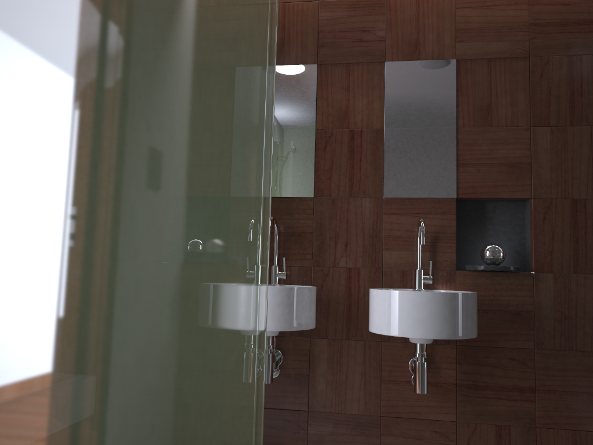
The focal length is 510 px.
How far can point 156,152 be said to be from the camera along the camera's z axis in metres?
0.42

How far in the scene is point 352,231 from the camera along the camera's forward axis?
2320 mm

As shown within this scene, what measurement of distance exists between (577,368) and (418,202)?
0.94 meters

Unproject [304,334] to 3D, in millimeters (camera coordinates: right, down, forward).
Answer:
(38, 503, 2304)

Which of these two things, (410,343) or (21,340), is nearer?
(21,340)

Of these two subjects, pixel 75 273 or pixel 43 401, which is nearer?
pixel 43 401

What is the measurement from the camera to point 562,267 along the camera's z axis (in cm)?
217

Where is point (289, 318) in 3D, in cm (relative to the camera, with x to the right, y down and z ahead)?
(-3, 37, 195)

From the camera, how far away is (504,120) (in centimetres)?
227

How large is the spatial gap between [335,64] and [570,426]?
1861 mm

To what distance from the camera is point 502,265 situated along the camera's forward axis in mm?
2103

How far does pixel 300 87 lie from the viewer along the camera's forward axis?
7.97 ft

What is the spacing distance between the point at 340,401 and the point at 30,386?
2.12 meters

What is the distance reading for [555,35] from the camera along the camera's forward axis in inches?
89.5

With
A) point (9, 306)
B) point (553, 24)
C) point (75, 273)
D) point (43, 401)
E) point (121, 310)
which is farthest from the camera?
point (553, 24)

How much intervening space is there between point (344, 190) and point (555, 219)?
91 centimetres

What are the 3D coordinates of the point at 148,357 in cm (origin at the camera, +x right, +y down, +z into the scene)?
(-12, 11, 41)

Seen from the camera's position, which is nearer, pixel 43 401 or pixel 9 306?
pixel 9 306

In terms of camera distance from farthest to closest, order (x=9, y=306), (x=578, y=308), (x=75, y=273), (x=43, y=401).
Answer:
1. (x=578, y=308)
2. (x=75, y=273)
3. (x=43, y=401)
4. (x=9, y=306)

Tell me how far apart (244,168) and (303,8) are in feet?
6.64

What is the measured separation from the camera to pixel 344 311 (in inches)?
90.1

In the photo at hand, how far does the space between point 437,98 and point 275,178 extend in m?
0.82

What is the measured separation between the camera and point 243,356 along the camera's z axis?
2.30ft
